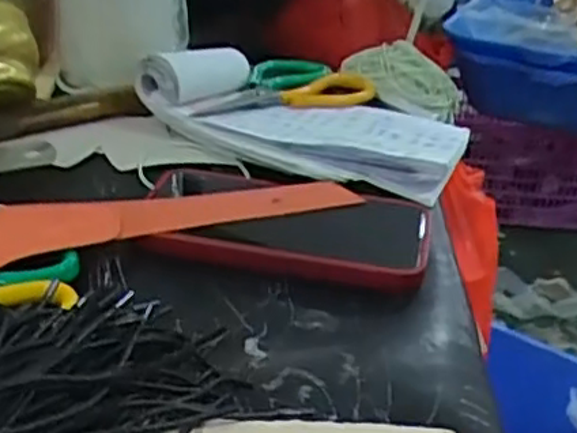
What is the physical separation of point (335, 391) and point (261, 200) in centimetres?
16.1

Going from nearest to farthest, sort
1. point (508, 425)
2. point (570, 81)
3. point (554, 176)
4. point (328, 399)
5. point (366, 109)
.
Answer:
1. point (328, 399)
2. point (366, 109)
3. point (508, 425)
4. point (570, 81)
5. point (554, 176)

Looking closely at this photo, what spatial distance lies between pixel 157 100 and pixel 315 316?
0.764 ft

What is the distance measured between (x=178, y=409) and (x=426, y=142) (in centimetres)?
35.7

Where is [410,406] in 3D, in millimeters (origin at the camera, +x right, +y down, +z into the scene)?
(53, 82, 349)

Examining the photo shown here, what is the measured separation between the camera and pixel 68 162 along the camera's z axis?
1.773 feet

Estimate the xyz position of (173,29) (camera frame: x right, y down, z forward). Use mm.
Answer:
(-97, -159, 688)

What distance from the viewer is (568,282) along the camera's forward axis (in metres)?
2.007

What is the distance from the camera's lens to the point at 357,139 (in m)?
0.561

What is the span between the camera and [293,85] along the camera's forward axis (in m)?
0.669

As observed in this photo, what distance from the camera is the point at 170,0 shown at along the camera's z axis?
2.184 feet

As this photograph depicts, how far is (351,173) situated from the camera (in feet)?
1.751

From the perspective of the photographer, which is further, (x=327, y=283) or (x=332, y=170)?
(x=332, y=170)

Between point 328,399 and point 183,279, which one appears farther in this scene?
point 183,279

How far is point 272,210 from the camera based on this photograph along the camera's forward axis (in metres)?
0.480

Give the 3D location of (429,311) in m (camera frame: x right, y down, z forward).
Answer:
(0.074, 0.050, 0.421)

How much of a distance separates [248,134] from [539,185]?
1.820 metres

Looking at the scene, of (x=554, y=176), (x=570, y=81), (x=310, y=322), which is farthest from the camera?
(x=554, y=176)

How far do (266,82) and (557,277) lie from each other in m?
1.552

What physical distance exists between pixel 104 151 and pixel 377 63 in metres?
0.270

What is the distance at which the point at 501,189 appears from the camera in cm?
224.3

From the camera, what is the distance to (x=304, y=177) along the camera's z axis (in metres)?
0.535

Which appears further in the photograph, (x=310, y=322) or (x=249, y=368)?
(x=310, y=322)
